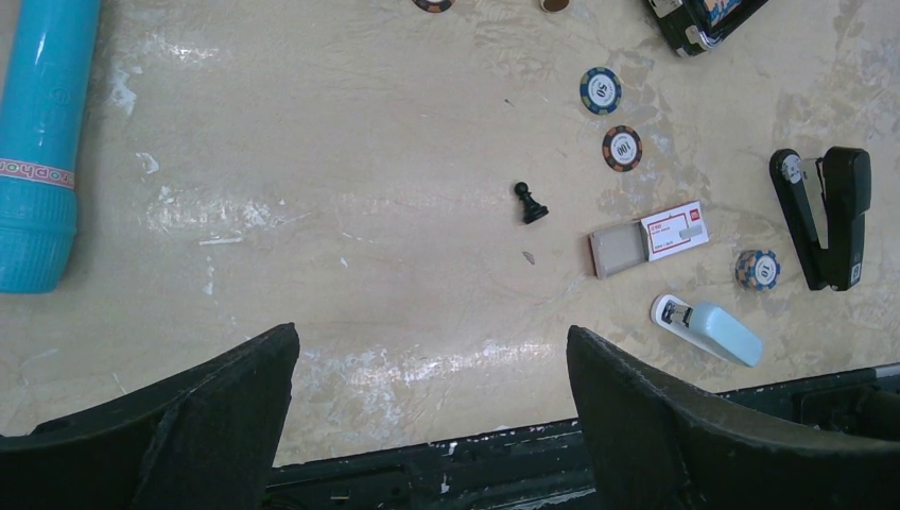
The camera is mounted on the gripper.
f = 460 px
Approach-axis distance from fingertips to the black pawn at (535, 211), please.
18.4 centimetres
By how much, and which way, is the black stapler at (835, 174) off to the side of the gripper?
34.9 centimetres to the right
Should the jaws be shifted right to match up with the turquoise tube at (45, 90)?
no
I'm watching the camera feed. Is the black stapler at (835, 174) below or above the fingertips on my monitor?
above
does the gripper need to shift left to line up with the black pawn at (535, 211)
no
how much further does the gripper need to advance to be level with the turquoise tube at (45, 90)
15.1 centimetres
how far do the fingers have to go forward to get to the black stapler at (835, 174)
24.4 centimetres
